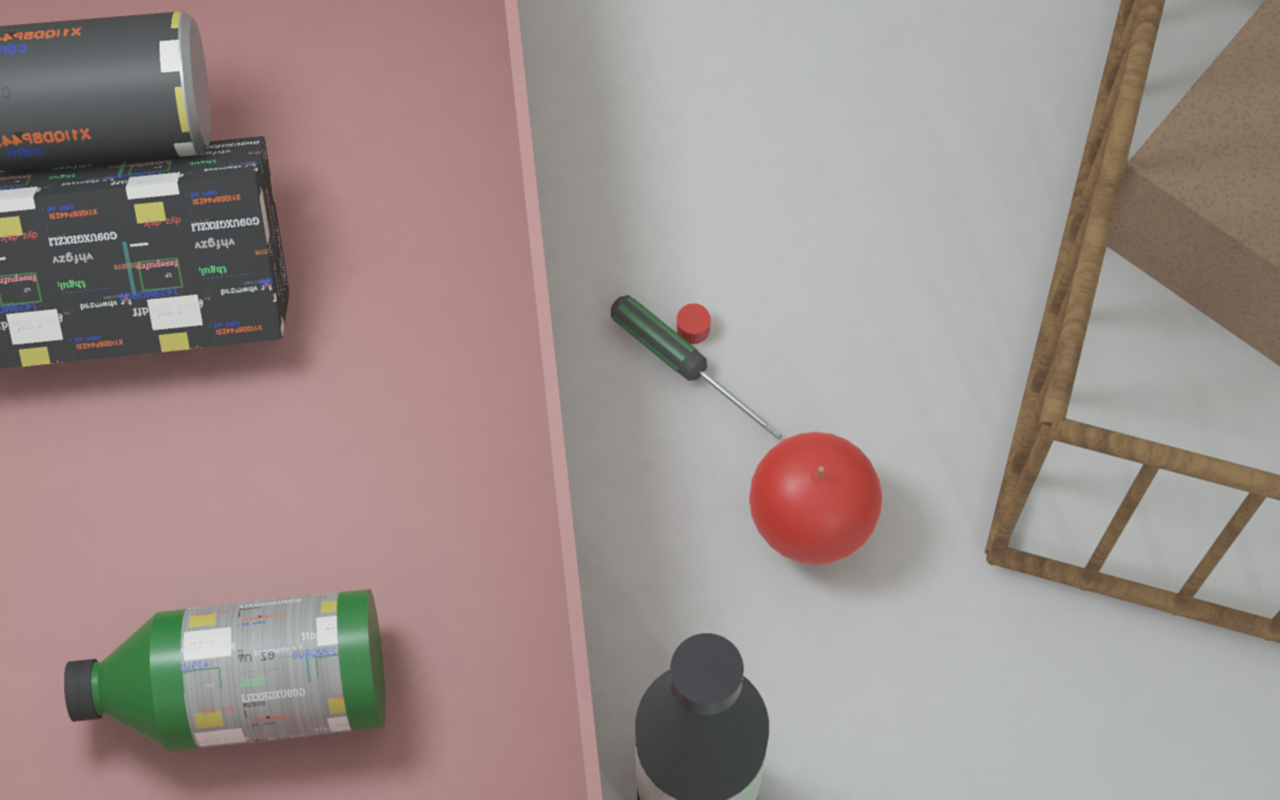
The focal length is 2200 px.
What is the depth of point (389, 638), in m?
1.137
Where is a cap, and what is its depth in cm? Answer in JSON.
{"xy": [693, 323], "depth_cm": 119.4}
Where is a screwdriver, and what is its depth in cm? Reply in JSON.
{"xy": [673, 350], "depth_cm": 118.4}
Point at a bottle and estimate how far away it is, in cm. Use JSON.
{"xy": [701, 727], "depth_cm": 92.2}
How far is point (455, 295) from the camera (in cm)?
121.3
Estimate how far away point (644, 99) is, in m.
1.264
